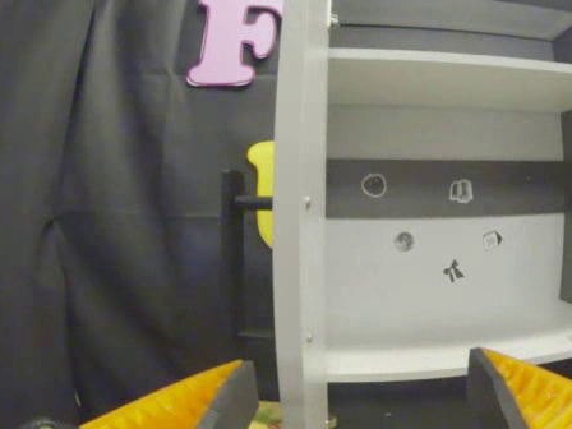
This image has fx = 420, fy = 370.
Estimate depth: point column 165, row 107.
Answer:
85.1 centimeters
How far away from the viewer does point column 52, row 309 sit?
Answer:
87.4 centimeters
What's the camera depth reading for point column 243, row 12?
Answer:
81.7 centimeters
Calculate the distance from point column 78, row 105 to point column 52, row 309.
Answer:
55.9 centimeters
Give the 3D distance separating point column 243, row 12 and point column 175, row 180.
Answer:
45.3 centimeters
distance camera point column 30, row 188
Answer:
82.7 centimeters
